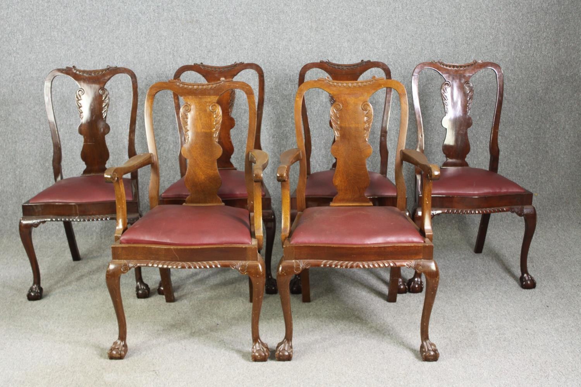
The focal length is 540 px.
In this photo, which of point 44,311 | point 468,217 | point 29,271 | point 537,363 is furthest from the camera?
point 468,217

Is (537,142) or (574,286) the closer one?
(574,286)

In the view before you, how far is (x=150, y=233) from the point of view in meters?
2.05

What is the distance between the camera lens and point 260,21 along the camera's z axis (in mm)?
3246

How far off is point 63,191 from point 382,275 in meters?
1.67

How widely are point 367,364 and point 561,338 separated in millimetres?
828

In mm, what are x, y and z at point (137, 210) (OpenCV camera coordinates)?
(-733, 83, 2615)

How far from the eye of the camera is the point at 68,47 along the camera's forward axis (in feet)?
10.8

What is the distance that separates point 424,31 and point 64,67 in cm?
217

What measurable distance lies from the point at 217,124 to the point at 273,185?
116 centimetres

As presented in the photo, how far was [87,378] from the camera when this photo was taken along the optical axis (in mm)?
2008

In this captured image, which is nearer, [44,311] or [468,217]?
[44,311]

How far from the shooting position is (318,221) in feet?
6.92

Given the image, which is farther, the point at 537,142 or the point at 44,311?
the point at 537,142

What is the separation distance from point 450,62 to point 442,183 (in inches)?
41.4

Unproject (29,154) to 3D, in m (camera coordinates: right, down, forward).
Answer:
(-1.66, -0.25, 3.47)

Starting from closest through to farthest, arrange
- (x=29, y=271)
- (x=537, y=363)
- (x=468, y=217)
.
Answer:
(x=537, y=363) < (x=29, y=271) < (x=468, y=217)

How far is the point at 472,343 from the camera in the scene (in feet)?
7.23

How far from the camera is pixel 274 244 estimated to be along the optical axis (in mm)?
3465

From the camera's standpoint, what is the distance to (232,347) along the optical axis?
7.27 ft

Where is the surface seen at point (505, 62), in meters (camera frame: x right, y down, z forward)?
(1.32, -0.80, 3.34)

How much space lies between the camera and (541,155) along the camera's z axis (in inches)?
138

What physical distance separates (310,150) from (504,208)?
102 cm
